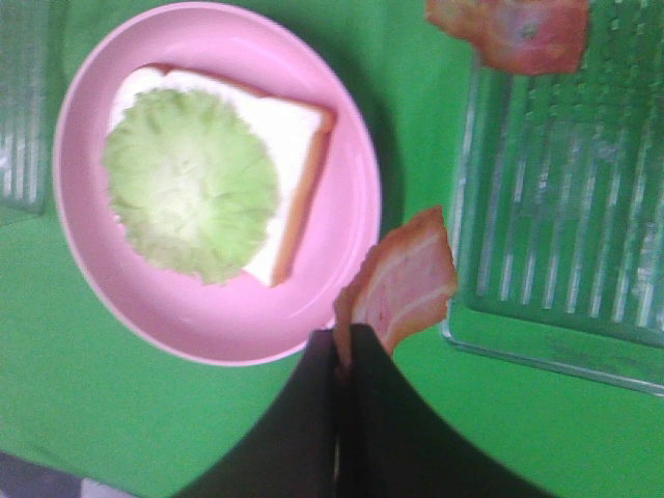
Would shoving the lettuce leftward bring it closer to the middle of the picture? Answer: no
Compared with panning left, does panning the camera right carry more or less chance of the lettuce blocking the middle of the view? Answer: less
